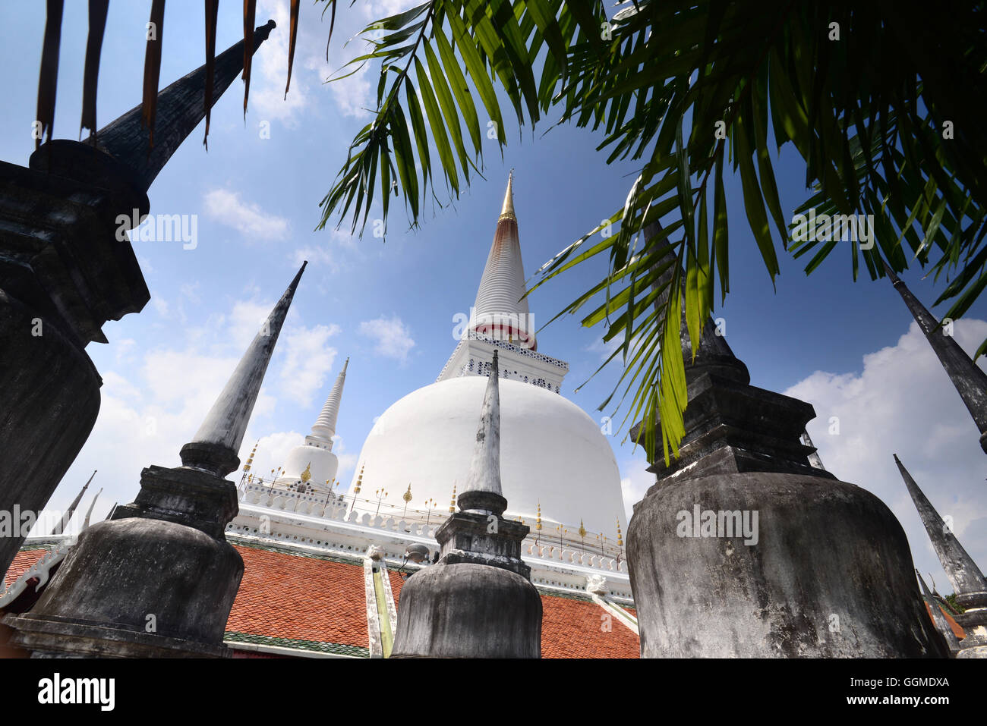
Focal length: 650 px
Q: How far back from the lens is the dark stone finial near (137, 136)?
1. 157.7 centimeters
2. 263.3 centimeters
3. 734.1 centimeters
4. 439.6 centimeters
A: 4. 439.6 centimeters
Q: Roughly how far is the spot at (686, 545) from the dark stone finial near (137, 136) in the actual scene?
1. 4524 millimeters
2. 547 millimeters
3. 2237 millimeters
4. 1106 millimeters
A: 1. 4524 millimeters
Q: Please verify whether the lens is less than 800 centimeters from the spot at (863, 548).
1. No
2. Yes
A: 2. Yes
